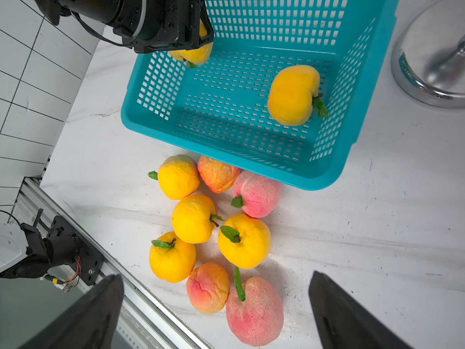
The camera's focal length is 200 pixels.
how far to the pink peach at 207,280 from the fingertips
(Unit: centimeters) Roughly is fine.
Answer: 22 cm
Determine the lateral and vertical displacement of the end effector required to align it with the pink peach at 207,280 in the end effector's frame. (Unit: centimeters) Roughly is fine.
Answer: left by 1 cm and down by 18 cm
